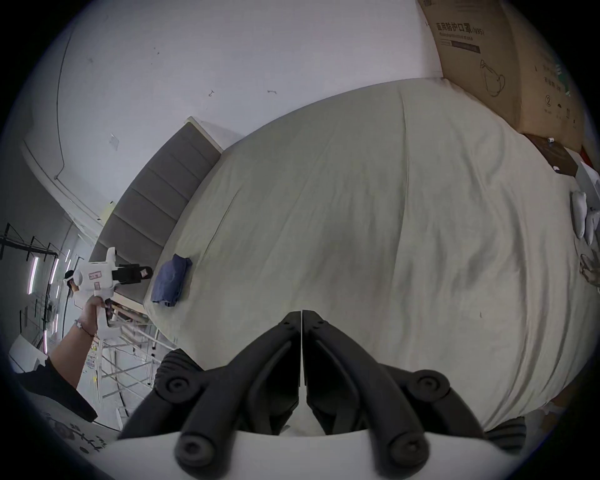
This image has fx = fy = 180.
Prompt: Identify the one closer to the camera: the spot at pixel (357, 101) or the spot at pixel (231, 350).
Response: The spot at pixel (231, 350) is closer.

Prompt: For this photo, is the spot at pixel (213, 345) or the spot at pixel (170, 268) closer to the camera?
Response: The spot at pixel (213, 345) is nearer the lens.

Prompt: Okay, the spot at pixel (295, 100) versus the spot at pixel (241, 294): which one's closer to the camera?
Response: The spot at pixel (241, 294) is in front.

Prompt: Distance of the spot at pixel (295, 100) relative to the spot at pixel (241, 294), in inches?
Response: I get 39.5 inches.

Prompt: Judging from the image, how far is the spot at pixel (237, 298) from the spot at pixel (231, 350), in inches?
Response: approx 4.0 inches

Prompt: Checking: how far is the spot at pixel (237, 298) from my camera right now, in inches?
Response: It's roughly 12.8 inches from the lens.

